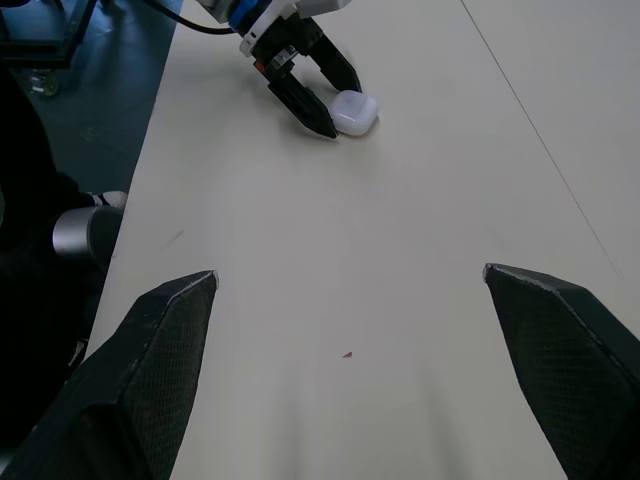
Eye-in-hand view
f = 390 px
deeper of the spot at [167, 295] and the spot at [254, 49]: The spot at [254, 49]
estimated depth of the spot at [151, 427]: 2.5 in
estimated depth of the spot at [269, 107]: 15.1 in
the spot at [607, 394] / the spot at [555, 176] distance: 14.0 in
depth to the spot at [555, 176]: 14.1 in
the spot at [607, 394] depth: 2.4 in
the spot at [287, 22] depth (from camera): 12.8 in
